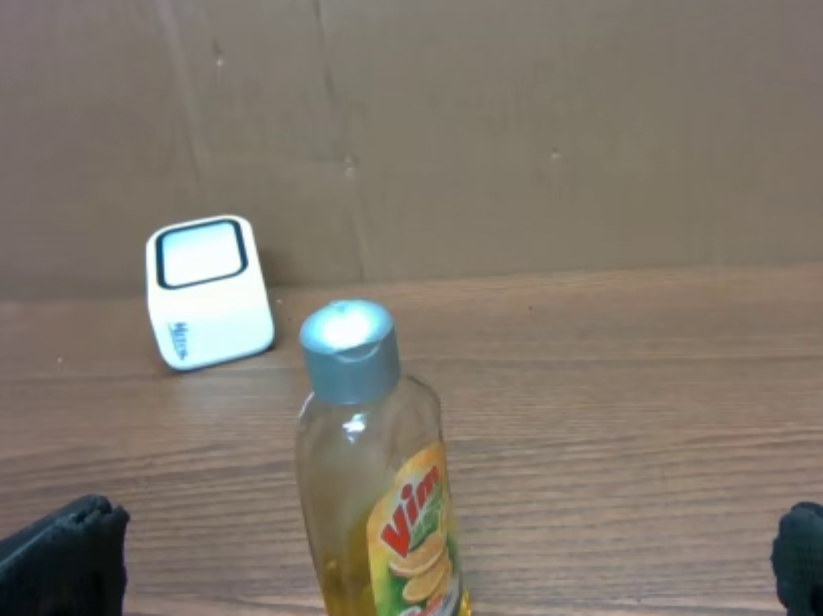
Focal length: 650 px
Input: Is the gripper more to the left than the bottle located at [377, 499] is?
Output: No.
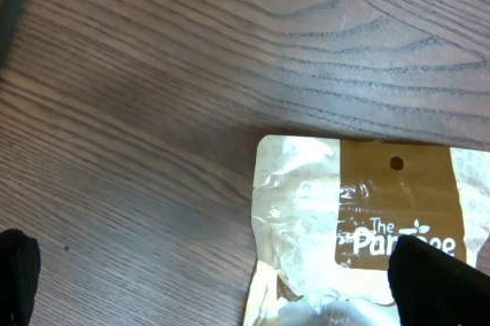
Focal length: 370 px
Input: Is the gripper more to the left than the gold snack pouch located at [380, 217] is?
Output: Yes.
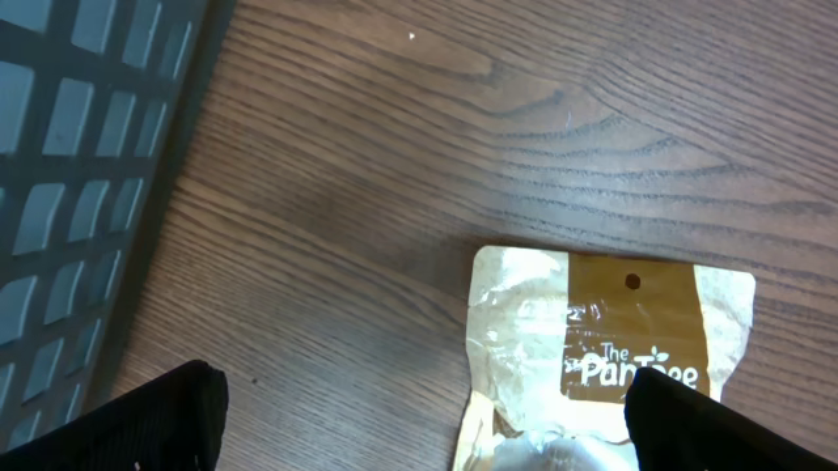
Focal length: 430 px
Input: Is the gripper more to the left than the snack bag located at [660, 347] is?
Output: Yes.
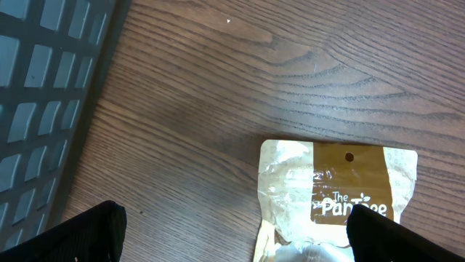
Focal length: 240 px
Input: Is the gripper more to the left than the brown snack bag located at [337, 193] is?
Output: Yes.
